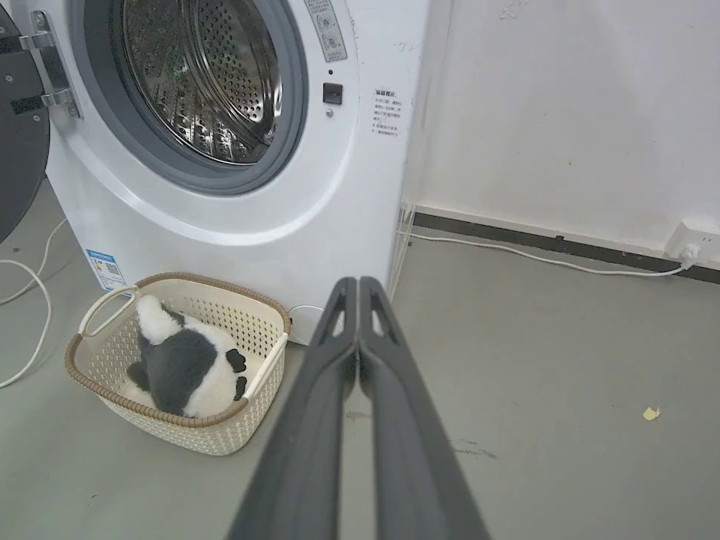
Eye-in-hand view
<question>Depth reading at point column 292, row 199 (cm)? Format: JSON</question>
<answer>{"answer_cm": 51.4}</answer>
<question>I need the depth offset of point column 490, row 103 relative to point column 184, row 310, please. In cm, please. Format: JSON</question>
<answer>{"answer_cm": 16.5}</answer>
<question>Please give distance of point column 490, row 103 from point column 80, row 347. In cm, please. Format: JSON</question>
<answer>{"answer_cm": 92.4}</answer>
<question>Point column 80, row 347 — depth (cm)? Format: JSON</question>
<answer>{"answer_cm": 52.3}</answer>
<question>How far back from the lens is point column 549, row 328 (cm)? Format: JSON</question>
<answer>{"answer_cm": 81.3}</answer>
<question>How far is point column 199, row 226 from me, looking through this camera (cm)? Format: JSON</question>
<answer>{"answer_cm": 59.3}</answer>
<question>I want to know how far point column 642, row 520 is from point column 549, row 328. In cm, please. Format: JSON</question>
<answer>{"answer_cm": 37.2}</answer>
